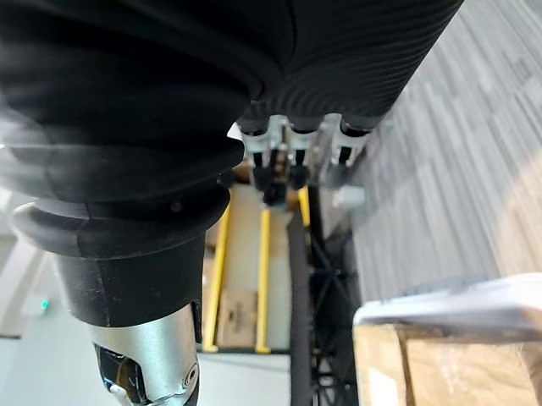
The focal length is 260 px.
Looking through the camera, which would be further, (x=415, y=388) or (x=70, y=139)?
(x=415, y=388)

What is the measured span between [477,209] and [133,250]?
0.959m

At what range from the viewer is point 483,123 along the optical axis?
2.432 ft

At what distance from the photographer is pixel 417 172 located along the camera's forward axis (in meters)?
0.992

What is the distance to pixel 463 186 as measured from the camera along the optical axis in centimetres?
80.1

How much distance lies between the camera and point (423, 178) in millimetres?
961

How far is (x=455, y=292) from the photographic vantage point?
24.7cm

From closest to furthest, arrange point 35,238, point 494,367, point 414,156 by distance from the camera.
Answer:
point 35,238
point 494,367
point 414,156

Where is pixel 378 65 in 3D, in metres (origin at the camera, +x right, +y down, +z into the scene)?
(0.032, -0.041, 0.071)

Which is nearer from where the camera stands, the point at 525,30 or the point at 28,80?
the point at 28,80

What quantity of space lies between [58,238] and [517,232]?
90.3 cm

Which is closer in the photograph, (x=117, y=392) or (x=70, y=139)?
(x=70, y=139)

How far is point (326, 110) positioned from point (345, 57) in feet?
0.091

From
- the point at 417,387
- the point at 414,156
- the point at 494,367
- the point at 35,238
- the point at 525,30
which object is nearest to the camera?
the point at 35,238

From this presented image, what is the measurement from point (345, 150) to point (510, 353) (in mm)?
184

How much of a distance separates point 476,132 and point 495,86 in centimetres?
12.6

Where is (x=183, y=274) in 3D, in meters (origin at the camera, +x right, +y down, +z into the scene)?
(-0.024, 0.018, 0.077)

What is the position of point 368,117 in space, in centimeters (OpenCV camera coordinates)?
(4.2, -3.8, 10.2)

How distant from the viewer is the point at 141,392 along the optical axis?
8.8cm

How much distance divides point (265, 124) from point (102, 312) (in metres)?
0.095

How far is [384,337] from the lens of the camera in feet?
1.003

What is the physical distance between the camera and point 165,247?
2.49 inches

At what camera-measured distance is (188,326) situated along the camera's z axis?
3.51 inches
